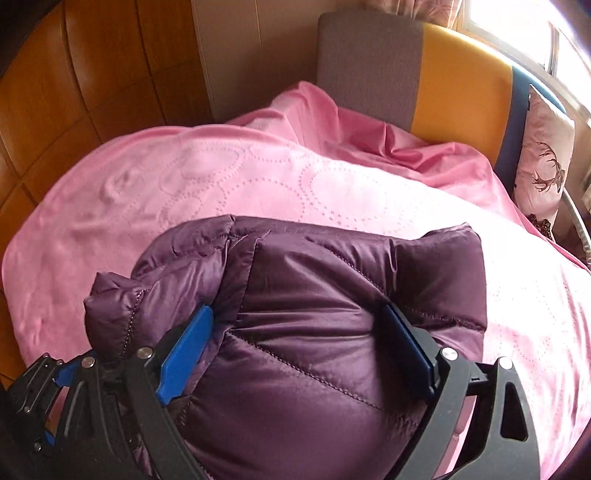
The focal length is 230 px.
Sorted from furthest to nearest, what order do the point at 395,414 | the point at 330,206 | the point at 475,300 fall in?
the point at 330,206 → the point at 475,300 → the point at 395,414

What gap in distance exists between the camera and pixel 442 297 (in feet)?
0.33

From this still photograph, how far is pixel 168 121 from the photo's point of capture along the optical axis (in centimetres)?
98.9

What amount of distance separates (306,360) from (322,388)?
0.049 ft

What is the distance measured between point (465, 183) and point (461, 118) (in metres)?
0.26

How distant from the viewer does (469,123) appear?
0.53m

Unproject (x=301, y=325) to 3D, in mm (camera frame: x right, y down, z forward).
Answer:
(3, 36, 100)

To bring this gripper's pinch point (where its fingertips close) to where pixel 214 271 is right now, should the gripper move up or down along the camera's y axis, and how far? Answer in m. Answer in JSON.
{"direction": "up", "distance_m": 0.023}

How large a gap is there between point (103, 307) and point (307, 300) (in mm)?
113

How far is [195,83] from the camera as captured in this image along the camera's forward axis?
1.00 m

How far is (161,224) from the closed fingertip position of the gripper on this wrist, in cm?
19.2

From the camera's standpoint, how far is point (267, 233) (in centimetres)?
13.0

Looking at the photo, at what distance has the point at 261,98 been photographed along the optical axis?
102.8 centimetres

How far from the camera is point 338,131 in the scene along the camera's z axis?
0.70 metres

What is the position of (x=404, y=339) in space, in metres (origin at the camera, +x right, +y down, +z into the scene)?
(0.047, 0.040, 0.084)

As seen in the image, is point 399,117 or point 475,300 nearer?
point 475,300

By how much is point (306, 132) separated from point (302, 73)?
1.660 feet

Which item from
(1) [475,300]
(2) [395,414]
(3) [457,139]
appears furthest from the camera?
(3) [457,139]

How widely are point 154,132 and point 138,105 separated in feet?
2.31

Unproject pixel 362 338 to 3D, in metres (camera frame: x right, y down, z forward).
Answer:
(0.033, 0.046, 0.103)

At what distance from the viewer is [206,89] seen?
1081 millimetres

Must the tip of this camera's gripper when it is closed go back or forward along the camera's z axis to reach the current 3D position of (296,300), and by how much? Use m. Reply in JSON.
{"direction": "back", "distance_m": 0.022}

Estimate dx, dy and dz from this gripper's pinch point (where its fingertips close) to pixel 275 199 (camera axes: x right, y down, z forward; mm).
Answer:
(-22, -87, 113)

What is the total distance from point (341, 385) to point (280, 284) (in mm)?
57

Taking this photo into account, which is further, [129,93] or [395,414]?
[129,93]

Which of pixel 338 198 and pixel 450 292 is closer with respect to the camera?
pixel 450 292

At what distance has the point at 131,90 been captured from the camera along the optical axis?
0.67 m
